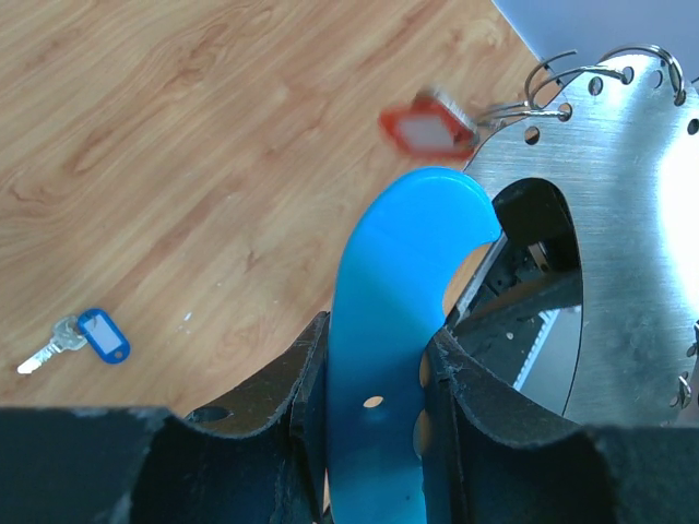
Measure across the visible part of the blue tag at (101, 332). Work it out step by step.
Actual span ≈ 4.8 cm
Edge pixels: (85, 312), (122, 360)
Span in pixels = √((122 − 85)² + (360 − 312)²) = 61 px
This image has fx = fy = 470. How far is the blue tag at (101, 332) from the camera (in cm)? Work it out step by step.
Depth = focal length × actual span / span in pixels = 470 × 4.8 / 61 = 37.0 cm
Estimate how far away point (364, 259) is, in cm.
10.5
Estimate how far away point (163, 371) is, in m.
0.392
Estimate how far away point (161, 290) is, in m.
0.401
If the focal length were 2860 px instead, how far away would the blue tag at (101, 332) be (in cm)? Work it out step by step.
Depth = focal length × actual span / span in pixels = 2860 × 4.8 / 61 = 225.0 cm
